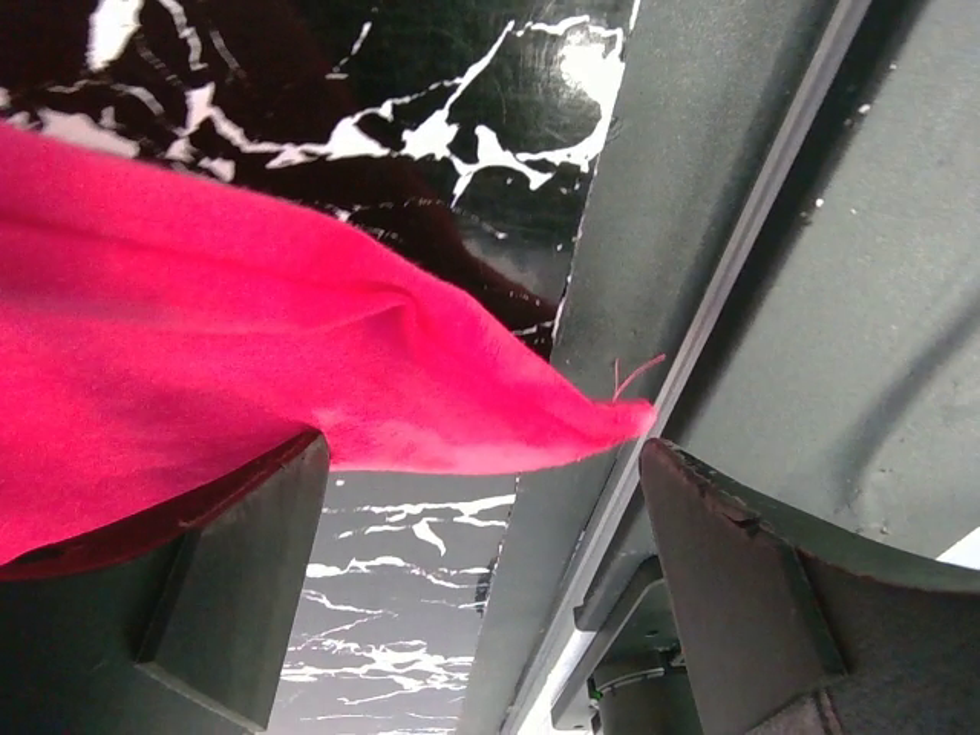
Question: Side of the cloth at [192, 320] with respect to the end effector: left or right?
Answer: left

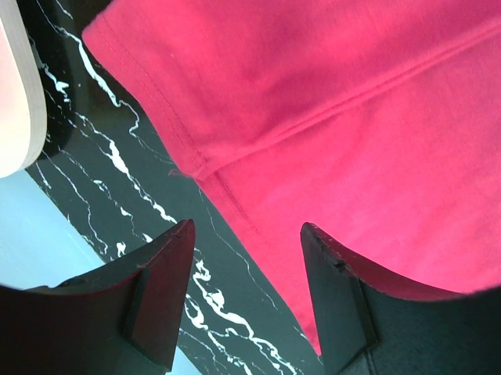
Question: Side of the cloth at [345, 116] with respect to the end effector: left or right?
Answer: right

